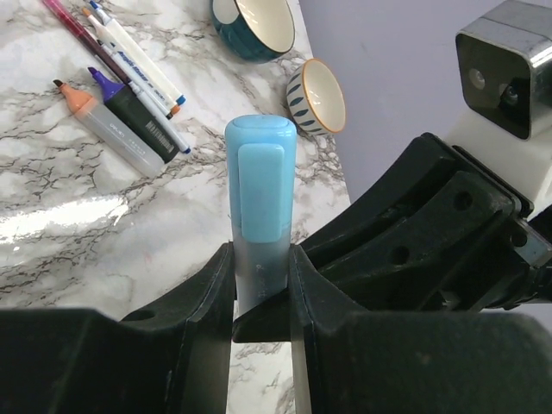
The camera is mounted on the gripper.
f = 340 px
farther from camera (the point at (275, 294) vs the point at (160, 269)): The point at (160, 269).
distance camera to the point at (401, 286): 15.6 cm.
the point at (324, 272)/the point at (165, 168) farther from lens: The point at (165, 168).
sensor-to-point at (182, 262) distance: 32.4 cm.
